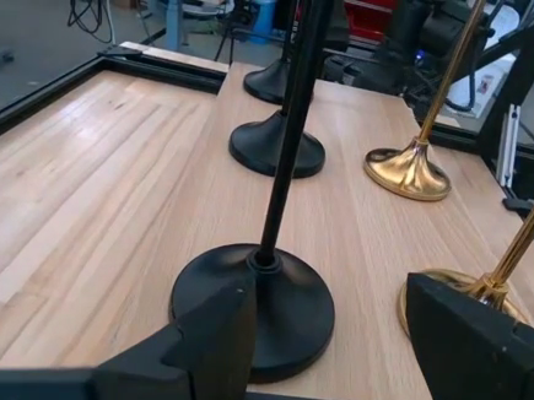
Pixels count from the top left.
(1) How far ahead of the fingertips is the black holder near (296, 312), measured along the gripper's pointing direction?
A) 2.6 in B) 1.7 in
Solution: B
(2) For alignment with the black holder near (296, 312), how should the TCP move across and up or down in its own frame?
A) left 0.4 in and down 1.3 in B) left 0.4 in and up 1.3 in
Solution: A
